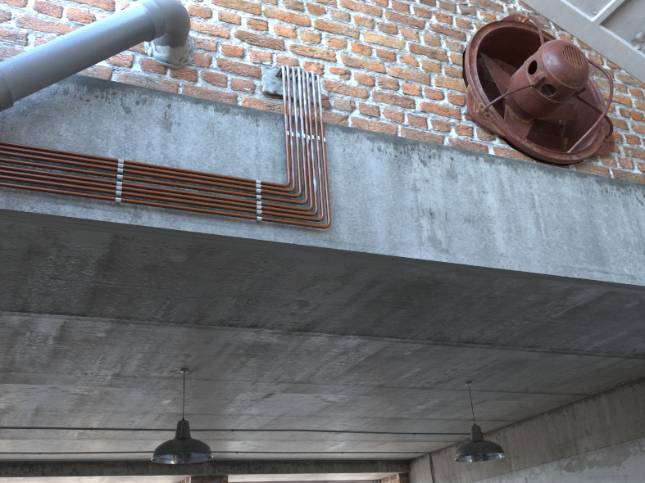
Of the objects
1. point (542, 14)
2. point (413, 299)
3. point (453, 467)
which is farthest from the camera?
point (453, 467)

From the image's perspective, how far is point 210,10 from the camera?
3.60m

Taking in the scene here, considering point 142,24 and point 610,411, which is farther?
point 610,411

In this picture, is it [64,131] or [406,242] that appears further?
[406,242]

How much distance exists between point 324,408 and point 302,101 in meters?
5.25

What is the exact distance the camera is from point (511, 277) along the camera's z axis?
360cm

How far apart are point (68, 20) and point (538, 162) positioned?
256cm

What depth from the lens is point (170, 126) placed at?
10.2 ft

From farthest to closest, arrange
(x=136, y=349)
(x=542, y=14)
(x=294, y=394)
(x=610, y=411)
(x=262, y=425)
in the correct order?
(x=262, y=425) → (x=610, y=411) → (x=294, y=394) → (x=136, y=349) → (x=542, y=14)

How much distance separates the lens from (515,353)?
6620 mm

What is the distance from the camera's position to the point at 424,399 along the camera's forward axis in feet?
26.6

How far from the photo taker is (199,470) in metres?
10.7

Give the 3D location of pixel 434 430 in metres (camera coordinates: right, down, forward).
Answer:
(1.51, 2.54, 9.79)

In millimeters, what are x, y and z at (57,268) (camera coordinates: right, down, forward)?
(-1143, 114, 3161)

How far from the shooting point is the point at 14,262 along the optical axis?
10.1ft

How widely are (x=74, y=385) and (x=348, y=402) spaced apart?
2.90 meters

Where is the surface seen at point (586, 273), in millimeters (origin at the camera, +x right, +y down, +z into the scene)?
(1356, 162, 3716)

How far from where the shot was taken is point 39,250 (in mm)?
2992

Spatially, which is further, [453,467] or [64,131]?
[453,467]

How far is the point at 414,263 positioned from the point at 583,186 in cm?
127

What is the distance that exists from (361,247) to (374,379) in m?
4.14

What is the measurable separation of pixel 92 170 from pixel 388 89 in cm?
169

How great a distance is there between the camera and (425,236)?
11.1 ft
